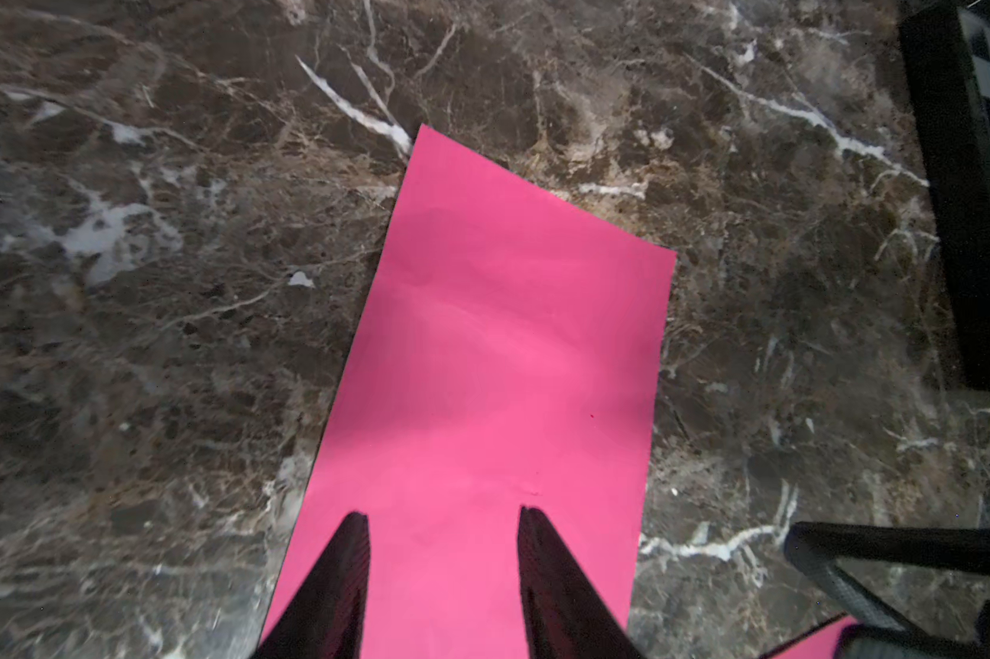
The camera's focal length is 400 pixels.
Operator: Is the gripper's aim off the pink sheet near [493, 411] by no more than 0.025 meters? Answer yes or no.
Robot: no
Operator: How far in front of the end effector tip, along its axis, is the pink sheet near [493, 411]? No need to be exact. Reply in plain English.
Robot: Around 0.07 meters to go.
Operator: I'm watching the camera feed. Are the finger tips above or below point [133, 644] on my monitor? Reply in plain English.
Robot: The finger tips appear above point [133, 644] in the image.
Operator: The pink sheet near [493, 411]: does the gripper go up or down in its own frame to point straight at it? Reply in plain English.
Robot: Move the gripper down.
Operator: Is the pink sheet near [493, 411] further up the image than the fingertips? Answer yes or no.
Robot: Yes.
